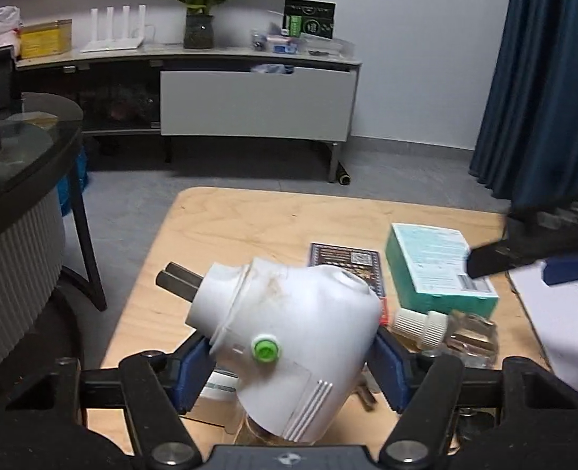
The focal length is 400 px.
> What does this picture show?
A gripper holds a white plastic object with a green button over a light wooden table with several small items on it, with a cabinet and a dark blue curtain in the background.
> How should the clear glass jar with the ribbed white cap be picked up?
Gently, around its glass body
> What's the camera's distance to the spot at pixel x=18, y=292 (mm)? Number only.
401
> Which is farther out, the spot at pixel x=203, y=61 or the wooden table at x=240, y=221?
spot at pixel x=203, y=61
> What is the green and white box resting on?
The light wooden table
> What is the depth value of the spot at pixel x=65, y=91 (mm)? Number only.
1146
